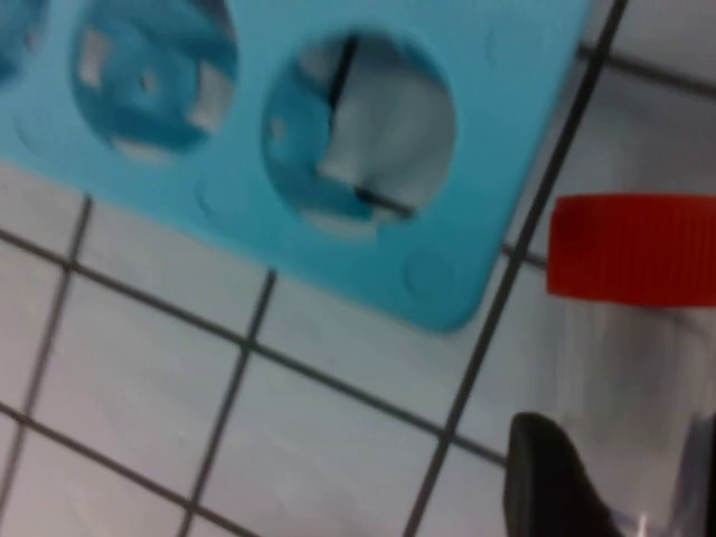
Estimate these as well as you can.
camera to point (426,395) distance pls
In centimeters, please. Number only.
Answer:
16.5
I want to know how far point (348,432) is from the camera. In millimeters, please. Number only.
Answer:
167
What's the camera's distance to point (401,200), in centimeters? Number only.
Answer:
16.4
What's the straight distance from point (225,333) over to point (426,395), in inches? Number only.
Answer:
2.1
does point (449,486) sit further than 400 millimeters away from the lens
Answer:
no
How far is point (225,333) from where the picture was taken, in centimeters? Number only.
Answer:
17.4
